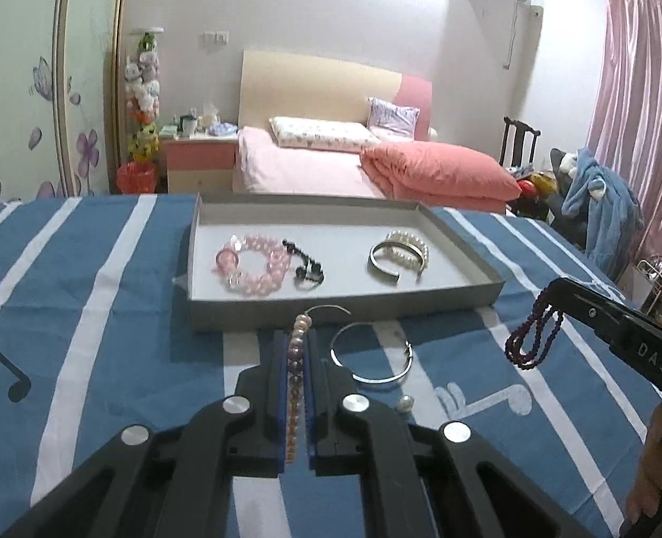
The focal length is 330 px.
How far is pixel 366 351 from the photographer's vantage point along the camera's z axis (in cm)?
26.5

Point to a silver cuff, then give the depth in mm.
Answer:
(387, 261), 387 mm

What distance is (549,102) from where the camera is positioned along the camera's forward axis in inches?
86.74

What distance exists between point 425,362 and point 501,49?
3.308 meters

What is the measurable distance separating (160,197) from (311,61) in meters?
2.000

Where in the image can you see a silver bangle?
(371, 355)

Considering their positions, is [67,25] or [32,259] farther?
[67,25]

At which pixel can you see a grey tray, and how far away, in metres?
(349, 310), 0.276 metres

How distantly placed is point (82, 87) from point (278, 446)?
1909 millimetres

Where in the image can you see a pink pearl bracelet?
(295, 371)

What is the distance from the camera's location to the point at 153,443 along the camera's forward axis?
0.191 feet

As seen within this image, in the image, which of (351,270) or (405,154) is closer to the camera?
(351,270)

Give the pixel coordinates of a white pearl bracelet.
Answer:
[425,253]

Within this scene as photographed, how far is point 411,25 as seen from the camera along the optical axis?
1980 millimetres

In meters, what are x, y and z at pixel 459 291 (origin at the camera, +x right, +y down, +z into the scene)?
(0.129, 0.023, 0.309)

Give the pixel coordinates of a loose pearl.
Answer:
(405, 403)

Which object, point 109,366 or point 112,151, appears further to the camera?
point 112,151

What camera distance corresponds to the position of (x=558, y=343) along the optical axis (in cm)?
31.3

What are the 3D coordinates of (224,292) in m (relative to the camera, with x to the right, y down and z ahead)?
(-0.097, 0.022, 0.287)

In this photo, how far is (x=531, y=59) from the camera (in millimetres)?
2286

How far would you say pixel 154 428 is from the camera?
6.62 inches

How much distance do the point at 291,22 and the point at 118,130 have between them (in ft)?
4.626

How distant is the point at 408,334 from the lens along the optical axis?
290mm
